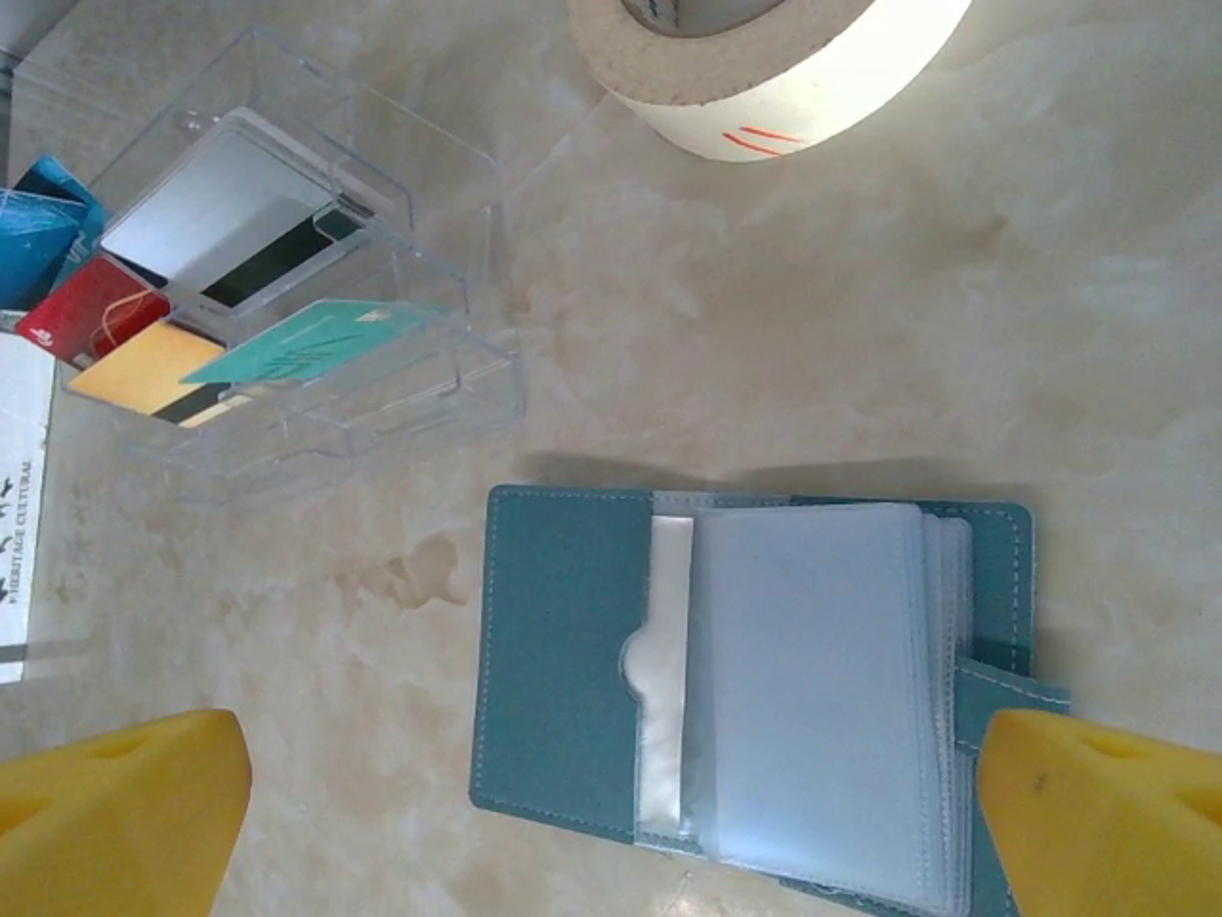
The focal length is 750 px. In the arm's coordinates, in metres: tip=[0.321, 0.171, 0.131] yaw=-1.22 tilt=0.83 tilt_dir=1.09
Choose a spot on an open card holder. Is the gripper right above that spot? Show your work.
Open card holder: at (564, 669)
Going straight down, the gripper lands at: (875, 660)
Offset right in the picture ≈ -0.098 m
Offset up in the picture ≈ -0.010 m
Picture right, in the arm's axes = (cos(yaw), sin(yaw)) = (cos(-1.22), sin(-1.22)) = (0.344, -0.939)
Picture up, in the arm's axes = (-sin(yaw), cos(yaw)) = (0.939, 0.344)
Move = offset right * picture right + offset up * picture up = -0.098 * (0.344, -0.939) + (-0.010) * (0.939, 0.344) = (-0.043, 0.089) m
New position = tip + move = (0.321, 0.171) + (-0.043, 0.089) = (0.278, 0.260) m
Length of the move = sqrt((-0.043)^2 + 0.089^2) = 0.099 m
Lined up (within 0.02 m)? 0.099 >= 0.02, so no
